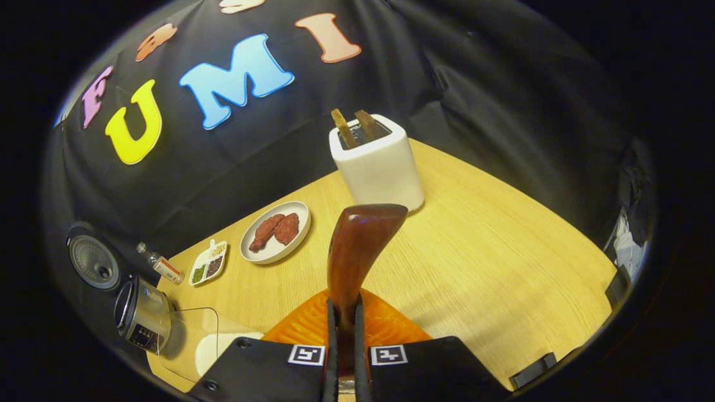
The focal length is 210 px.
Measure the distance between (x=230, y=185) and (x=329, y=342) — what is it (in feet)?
2.639

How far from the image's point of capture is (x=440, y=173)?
43.7cm

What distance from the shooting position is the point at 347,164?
11.84 inches

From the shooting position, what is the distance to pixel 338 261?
93 millimetres

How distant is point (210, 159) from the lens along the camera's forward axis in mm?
622

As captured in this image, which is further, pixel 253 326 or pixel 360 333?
pixel 253 326

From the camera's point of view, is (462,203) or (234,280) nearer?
(462,203)

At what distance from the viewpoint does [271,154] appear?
2.341 ft

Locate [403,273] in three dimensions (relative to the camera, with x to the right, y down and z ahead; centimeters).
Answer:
(6.9, 12.0, 27.9)

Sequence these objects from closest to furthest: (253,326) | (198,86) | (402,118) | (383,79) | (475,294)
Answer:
1. (475,294)
2. (253,326)
3. (198,86)
4. (383,79)
5. (402,118)

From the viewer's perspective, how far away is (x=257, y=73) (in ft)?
1.791

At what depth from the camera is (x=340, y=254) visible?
0.091m

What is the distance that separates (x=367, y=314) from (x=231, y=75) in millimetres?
863

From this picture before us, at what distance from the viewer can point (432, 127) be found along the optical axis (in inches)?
33.35

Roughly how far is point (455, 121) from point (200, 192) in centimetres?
112.2

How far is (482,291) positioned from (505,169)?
67.5 cm

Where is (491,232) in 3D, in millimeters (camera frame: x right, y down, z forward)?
(210, 55, 269)

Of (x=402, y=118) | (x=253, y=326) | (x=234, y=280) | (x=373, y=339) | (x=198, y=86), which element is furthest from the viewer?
(x=402, y=118)

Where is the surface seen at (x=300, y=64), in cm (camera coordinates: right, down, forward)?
(-20.3, -58.3, 59.0)

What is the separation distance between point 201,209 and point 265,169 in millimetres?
346

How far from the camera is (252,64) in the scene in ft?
1.709

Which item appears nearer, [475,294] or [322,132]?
[475,294]

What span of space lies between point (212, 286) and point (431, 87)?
114.7 cm
